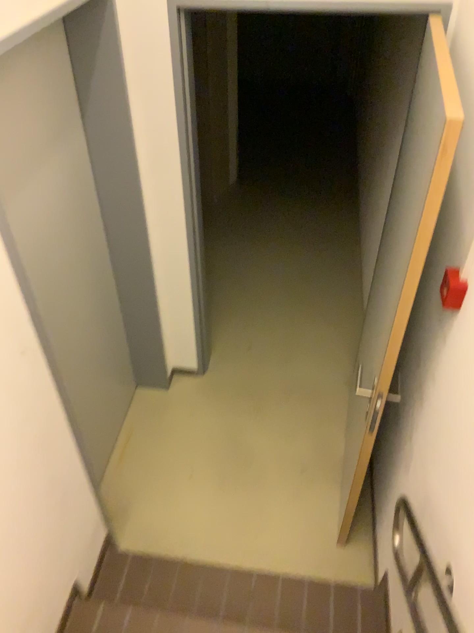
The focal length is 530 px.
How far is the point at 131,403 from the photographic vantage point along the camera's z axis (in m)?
3.11

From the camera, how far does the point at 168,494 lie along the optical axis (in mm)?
2650

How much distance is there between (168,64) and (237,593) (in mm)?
2111

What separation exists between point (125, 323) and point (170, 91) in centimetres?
125

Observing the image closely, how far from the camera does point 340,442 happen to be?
2857 mm

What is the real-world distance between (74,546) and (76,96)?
5.60 ft

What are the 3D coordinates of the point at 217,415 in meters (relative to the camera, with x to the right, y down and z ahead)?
(-0.11, 0.61, 3.04)

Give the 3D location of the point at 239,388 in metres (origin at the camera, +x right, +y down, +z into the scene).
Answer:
(0.02, 0.47, 3.20)

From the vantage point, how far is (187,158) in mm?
2414

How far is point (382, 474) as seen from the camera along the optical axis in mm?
2268

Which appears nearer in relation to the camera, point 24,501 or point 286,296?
point 24,501

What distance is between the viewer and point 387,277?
169 centimetres

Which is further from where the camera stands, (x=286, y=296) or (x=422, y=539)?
(x=286, y=296)

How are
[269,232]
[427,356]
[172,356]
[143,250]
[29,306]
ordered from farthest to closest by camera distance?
[269,232] > [172,356] > [143,250] > [427,356] > [29,306]

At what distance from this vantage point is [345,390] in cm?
316

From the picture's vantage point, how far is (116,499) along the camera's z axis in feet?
8.59

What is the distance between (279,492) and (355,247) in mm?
2267

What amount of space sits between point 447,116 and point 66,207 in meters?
1.40

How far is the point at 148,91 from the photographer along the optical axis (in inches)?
83.0

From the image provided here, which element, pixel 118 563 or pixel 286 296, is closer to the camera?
pixel 118 563

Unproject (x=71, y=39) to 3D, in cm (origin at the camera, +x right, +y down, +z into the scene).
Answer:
(-60, -98, 192)

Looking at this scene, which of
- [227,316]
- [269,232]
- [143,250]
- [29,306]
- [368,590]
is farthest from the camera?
[269,232]

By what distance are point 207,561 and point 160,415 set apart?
0.89m
